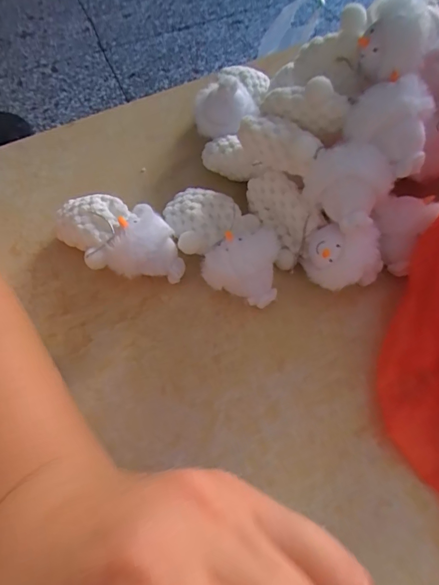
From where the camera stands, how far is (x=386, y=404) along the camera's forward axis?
0.189 m

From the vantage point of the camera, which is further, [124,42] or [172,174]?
[124,42]

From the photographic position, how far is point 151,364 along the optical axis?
0.215m

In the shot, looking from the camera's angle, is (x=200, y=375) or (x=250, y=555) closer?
(x=250, y=555)

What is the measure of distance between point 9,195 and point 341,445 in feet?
0.892

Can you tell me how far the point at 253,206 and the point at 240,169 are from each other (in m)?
0.030

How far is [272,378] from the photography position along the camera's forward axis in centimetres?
20.6

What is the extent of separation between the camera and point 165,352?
0.714ft

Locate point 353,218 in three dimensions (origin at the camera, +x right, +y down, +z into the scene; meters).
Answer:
(0.064, -0.036, 0.190)

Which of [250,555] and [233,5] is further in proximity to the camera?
[233,5]

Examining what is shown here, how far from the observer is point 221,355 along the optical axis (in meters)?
0.215

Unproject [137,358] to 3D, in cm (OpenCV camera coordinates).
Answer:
(-4.5, 3.6, 21.7)

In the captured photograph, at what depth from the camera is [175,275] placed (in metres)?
0.232

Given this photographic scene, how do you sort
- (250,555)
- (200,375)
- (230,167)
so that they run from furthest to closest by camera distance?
(230,167)
(200,375)
(250,555)

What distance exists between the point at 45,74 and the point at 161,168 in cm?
186.8

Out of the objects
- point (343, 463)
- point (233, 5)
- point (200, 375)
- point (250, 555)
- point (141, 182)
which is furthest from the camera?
point (233, 5)

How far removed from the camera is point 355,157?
18.8cm

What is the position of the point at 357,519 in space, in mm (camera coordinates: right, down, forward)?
(60, 99, 173)

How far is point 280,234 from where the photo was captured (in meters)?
0.233

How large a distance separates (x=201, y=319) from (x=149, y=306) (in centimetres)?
3.2

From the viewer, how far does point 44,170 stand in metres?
0.300

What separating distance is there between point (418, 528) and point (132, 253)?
0.185 metres

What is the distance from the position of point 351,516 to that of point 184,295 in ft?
0.455
